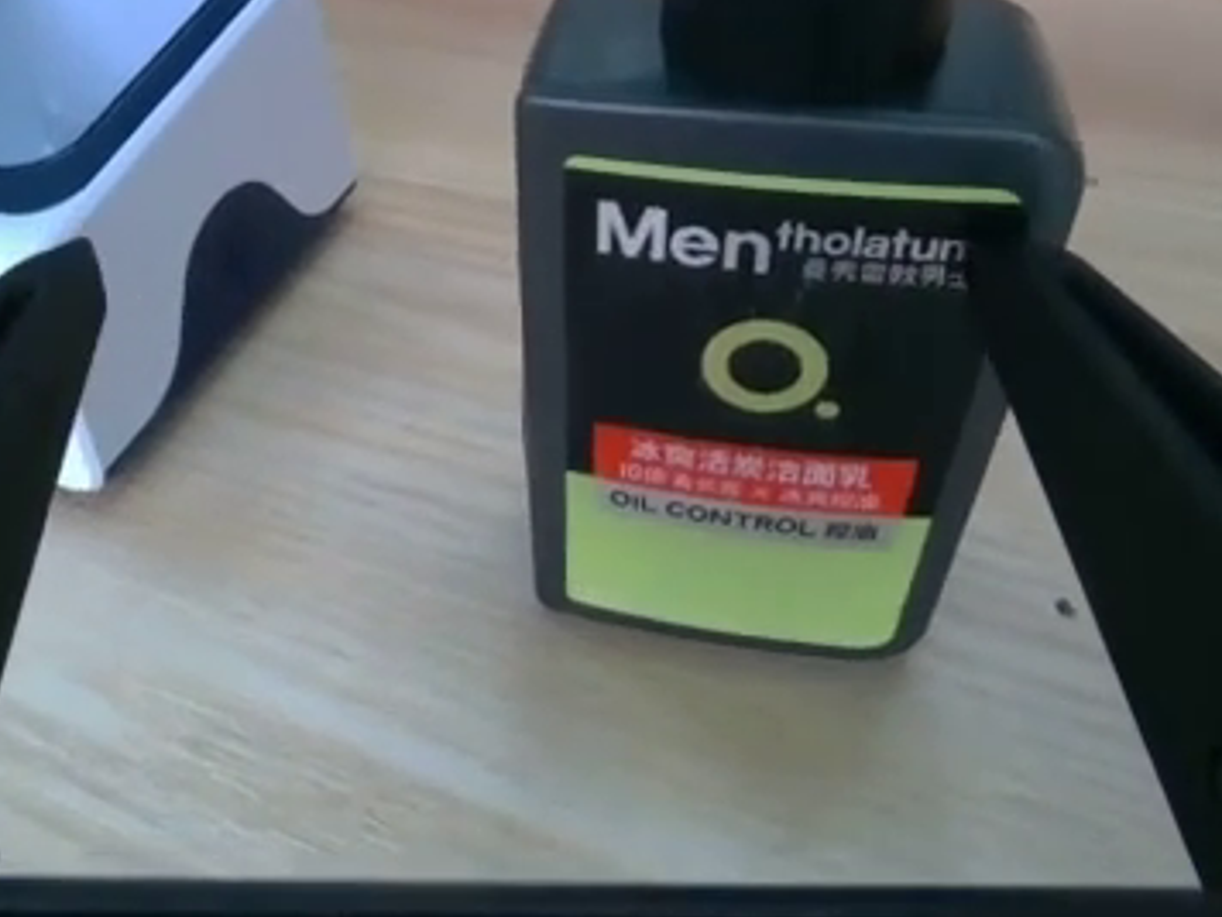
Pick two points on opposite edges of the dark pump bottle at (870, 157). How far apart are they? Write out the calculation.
Real size ≈ 6.2 cm
Opposite edges: (525, 72), (1075, 208)
Size in the image = sqrt((1075 - 525)^2 + (208 - 72)^2) = 567 px
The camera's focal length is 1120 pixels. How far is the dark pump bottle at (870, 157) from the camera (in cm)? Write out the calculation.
Distance = focal length * real size / size in the image = 1120 * 6.2 / 567 = 12.2 cm
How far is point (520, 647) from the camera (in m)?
0.189
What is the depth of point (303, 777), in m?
0.176
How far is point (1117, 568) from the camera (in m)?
0.095
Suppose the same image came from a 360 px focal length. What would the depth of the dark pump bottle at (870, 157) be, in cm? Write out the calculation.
Distance = focal length * real size / size in the image = 360 * 6.2 / 567 = 3.9 cm
